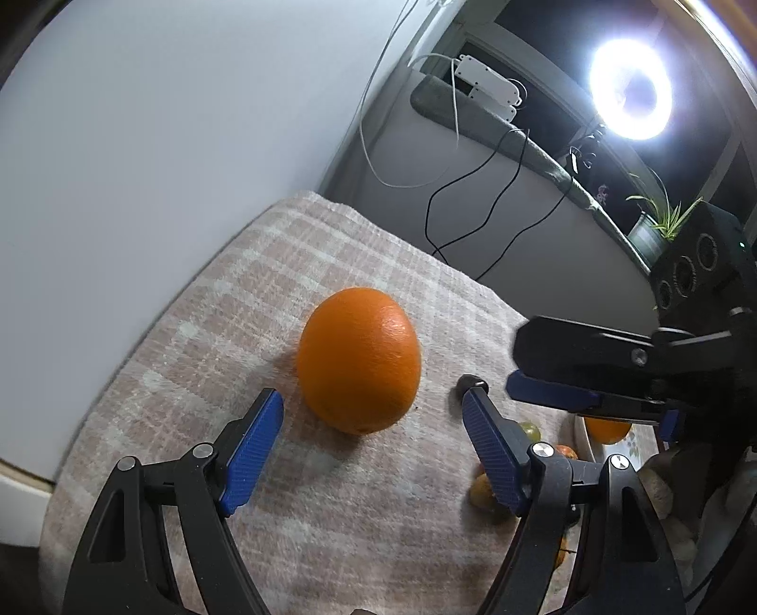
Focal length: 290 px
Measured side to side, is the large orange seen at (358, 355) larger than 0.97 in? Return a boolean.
True
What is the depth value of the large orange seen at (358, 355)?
0.120 m
